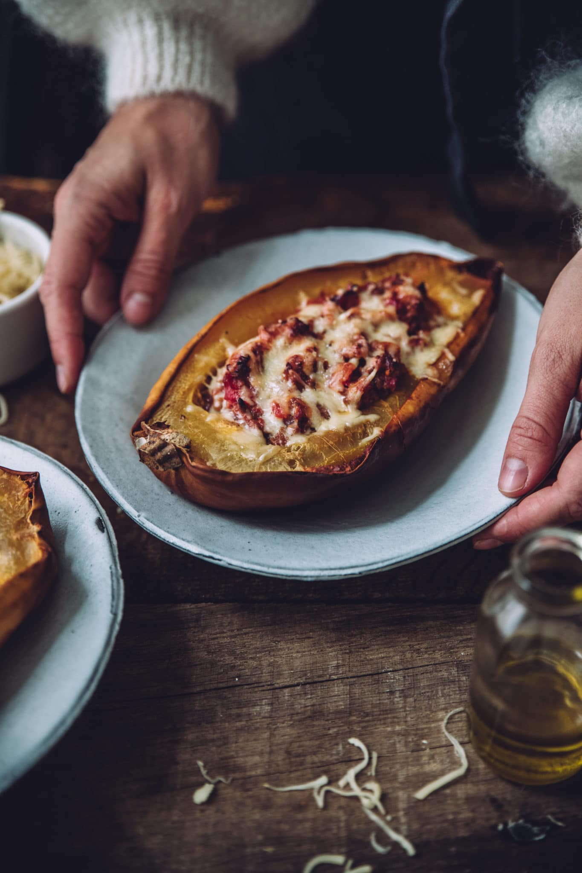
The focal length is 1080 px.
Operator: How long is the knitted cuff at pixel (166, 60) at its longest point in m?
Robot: I'd guess 0.09 m.
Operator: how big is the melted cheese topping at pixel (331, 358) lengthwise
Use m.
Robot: 0.14 m end to end.
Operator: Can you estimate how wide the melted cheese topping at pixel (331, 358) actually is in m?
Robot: 0.07 m
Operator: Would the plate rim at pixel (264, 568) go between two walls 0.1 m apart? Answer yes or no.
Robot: no
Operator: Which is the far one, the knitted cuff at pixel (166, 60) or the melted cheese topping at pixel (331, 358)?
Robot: The more distant is the knitted cuff.
